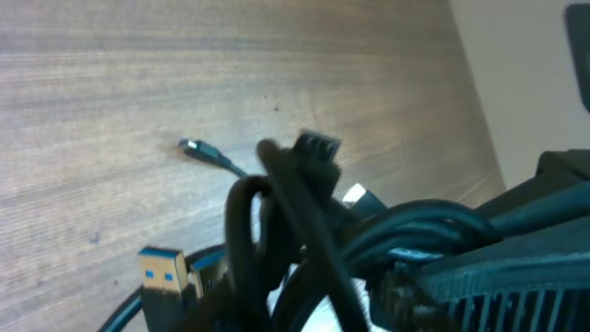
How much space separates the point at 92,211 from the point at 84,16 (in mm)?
151

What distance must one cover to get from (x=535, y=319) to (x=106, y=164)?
0.942 feet

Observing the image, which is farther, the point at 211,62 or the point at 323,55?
the point at 323,55

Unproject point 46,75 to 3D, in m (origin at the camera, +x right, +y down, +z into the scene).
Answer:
(-0.177, -0.065, 0.280)

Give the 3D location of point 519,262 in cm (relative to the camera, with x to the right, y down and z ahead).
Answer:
(6.2, 2.7, 10.0)

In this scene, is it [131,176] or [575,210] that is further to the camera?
[131,176]

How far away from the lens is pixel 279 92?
1.354 feet

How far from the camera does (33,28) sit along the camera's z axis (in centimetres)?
28.0

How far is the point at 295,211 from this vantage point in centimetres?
9.5

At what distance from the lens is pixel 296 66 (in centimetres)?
43.6

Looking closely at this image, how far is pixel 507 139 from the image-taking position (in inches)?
28.24

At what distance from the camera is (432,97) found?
0.624 metres

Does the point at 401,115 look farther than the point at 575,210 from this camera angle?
Yes

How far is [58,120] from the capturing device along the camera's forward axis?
28.0 cm

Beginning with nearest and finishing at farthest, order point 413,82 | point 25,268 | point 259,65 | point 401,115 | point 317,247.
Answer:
point 317,247 < point 25,268 < point 259,65 < point 401,115 < point 413,82

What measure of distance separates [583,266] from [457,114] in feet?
2.070

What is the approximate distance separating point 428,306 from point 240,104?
1.084 ft

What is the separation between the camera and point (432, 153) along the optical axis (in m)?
0.591

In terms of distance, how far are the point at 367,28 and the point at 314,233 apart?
0.509 metres

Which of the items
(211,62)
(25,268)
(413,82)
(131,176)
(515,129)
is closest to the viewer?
(25,268)

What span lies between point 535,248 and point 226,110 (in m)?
0.308

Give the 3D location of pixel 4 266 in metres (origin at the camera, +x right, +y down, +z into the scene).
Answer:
(-0.179, 0.062, 0.250)

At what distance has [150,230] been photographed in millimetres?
307
